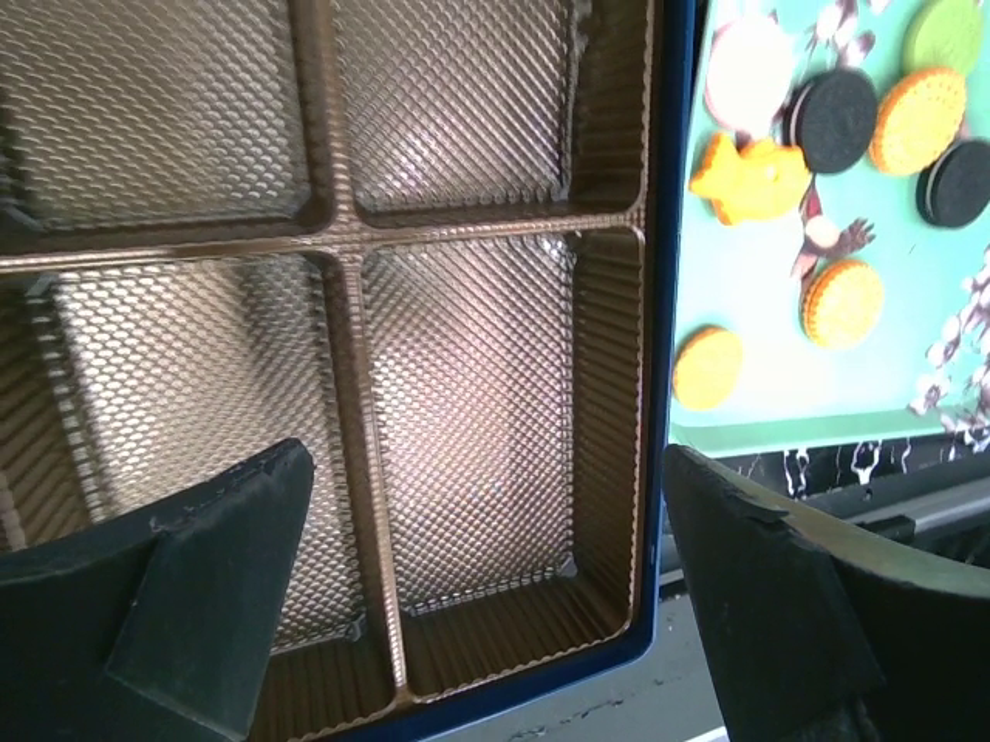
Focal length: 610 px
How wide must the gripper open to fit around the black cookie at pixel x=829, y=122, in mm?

~46 millimeters

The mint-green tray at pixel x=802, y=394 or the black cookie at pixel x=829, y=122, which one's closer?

the black cookie

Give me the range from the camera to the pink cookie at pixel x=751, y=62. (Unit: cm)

~25.9 centimeters

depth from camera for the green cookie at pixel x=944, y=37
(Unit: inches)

~11.3 inches

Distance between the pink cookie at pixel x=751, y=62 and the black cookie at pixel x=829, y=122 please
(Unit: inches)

~1.9 inches

